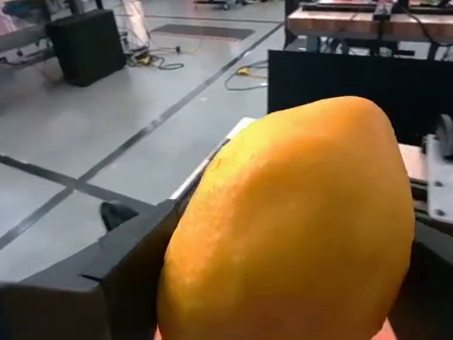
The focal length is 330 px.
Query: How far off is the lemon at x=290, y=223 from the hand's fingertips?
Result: 1.6 inches
